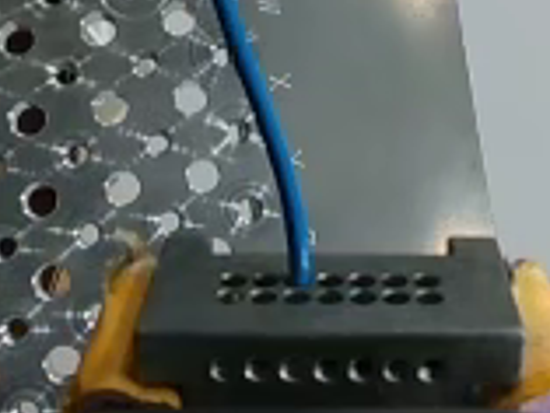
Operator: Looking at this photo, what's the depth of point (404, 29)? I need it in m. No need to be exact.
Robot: Around 0.27 m.
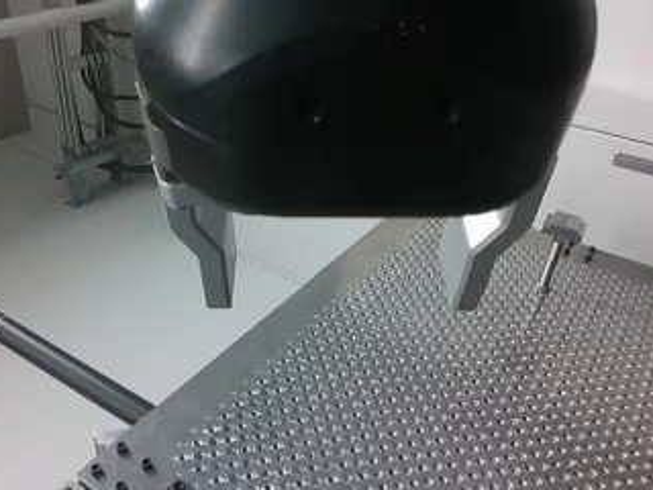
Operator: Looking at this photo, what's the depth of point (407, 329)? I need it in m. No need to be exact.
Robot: Around 0.74 m.
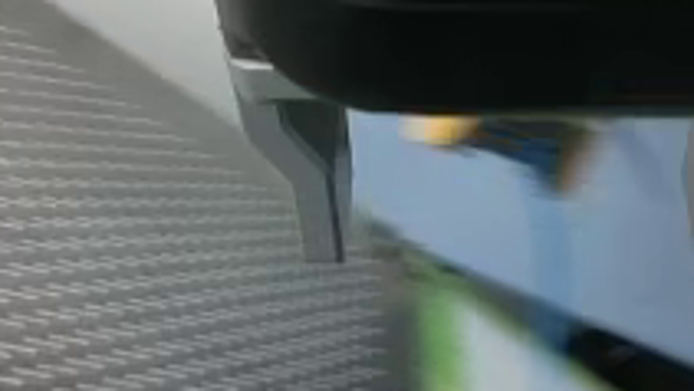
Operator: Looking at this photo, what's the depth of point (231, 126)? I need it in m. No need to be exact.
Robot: Around 0.73 m.
